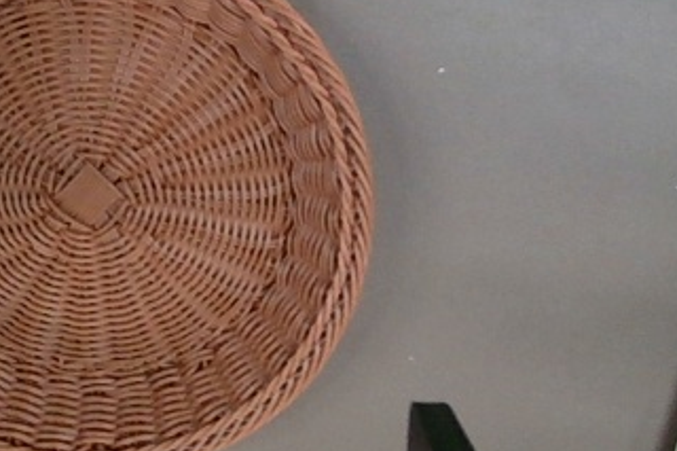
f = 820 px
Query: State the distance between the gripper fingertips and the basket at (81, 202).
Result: Approximately 293 millimeters.
